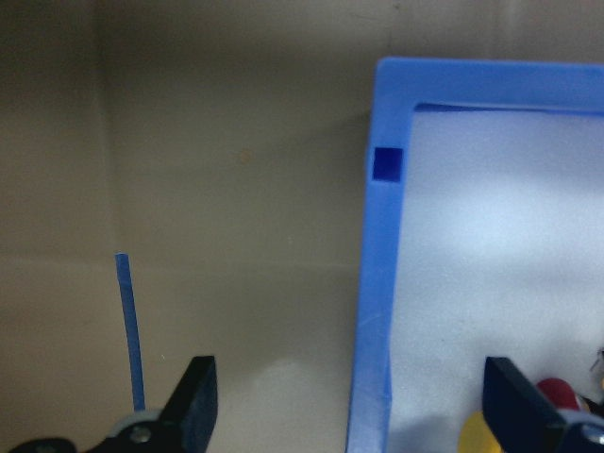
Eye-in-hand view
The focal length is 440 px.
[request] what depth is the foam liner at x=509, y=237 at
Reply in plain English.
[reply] Along the camera's viewing axis, the foam liner at x=509, y=237 is 241 mm out.
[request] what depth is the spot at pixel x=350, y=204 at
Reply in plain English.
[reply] Along the camera's viewing axis, the spot at pixel x=350, y=204 is 269 mm out.
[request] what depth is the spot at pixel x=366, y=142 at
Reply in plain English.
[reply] Along the camera's viewing axis, the spot at pixel x=366, y=142 is 258 mm out.
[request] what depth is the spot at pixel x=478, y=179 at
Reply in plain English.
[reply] Along the camera's viewing axis, the spot at pixel x=478, y=179 is 237 mm out.
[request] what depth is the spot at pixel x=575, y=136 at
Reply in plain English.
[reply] Along the camera's viewing axis, the spot at pixel x=575, y=136 is 226 mm out.
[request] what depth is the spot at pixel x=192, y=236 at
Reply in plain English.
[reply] Along the camera's viewing axis, the spot at pixel x=192, y=236 is 292 mm out.
